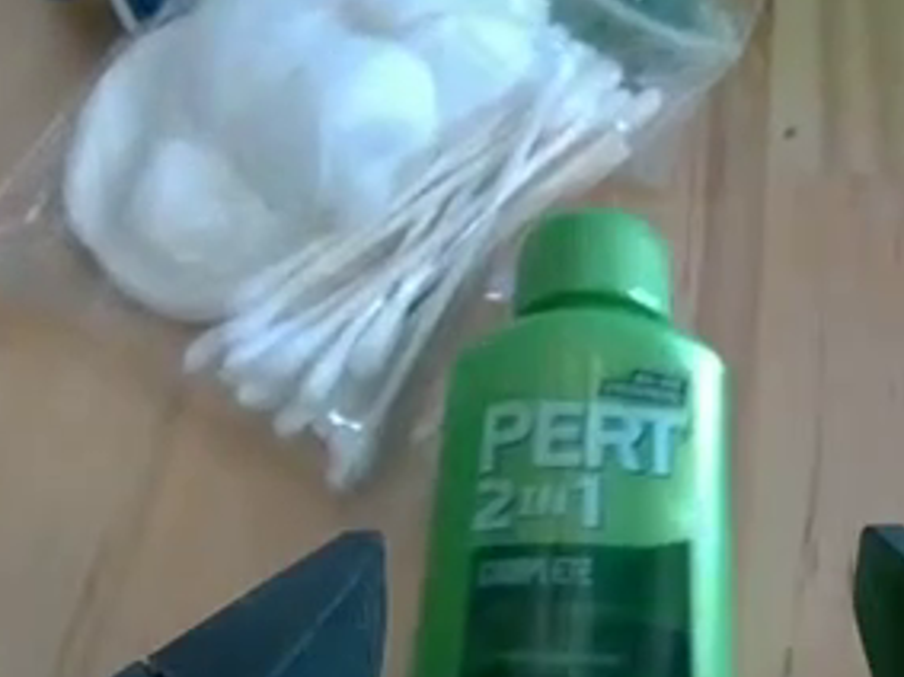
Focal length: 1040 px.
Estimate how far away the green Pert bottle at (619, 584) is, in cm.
12.0
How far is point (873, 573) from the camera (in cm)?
10.2
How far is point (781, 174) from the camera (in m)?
0.179
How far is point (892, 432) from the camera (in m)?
0.151
